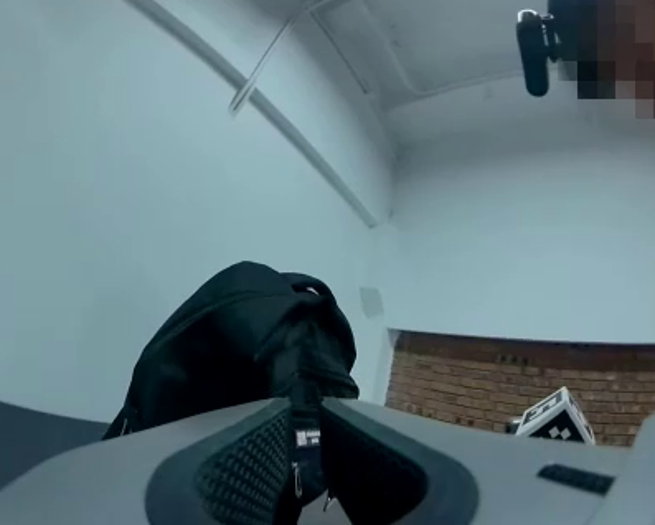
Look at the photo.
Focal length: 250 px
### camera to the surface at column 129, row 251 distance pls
Approximately 0.616 metres

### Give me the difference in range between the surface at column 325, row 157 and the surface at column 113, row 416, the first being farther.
Approximately 0.835 metres

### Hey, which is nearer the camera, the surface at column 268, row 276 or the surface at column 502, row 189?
The surface at column 268, row 276

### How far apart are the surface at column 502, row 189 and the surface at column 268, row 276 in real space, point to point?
Approximately 1.906 metres

